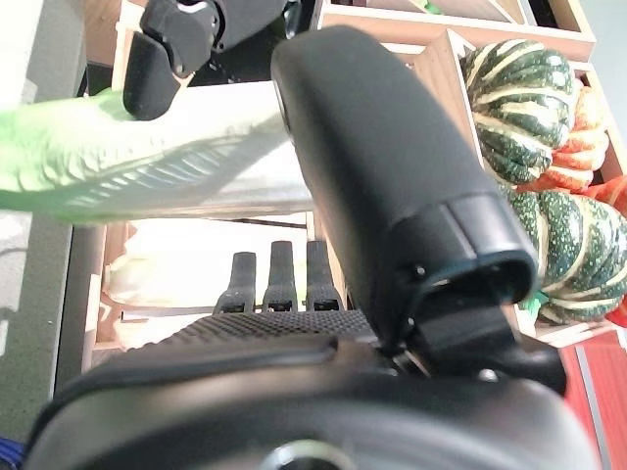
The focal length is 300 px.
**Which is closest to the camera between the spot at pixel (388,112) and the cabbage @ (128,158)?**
spot at pixel (388,112)

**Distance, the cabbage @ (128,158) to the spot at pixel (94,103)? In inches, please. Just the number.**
1.9

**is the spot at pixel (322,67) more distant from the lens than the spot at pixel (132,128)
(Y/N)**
N

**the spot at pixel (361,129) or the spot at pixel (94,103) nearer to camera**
spot at pixel (361,129)

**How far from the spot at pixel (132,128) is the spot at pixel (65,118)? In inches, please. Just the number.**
1.7

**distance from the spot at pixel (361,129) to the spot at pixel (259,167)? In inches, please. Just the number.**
4.1

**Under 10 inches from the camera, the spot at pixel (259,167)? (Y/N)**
Y

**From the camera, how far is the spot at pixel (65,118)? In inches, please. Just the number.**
6.5

